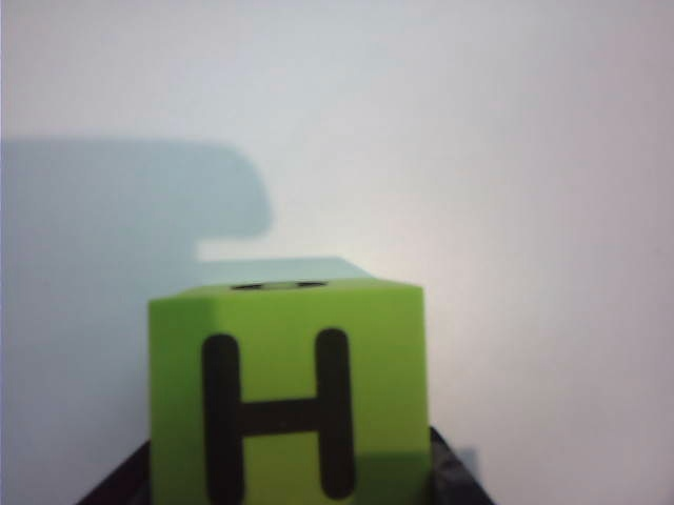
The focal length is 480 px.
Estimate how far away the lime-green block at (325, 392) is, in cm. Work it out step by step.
Real span ≈ 4.6 cm
Edges: (150, 396), (426, 391)
Apparent span = √((426 - 150)² + (396 - 391)²) = 276 px
Depth = focal length × real span / apparent span = 480 × 4.6 / 276 = 8.0 cm
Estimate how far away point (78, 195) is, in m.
0.13
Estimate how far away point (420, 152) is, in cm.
14.1
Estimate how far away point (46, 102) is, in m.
0.13
